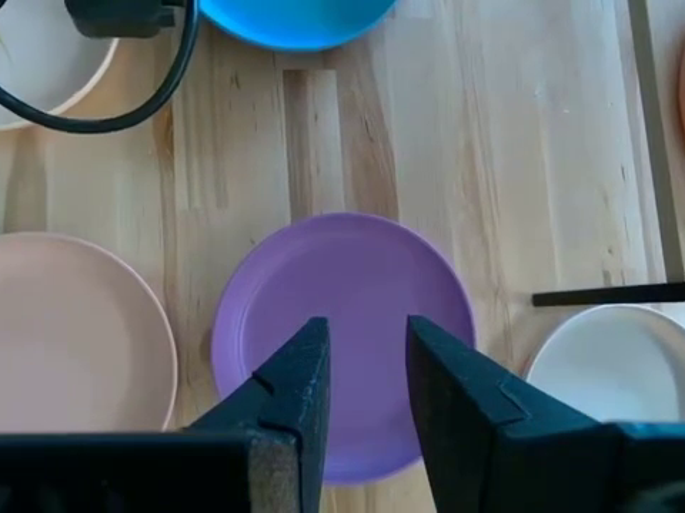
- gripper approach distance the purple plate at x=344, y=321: 22.5 cm
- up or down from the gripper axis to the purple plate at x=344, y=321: down
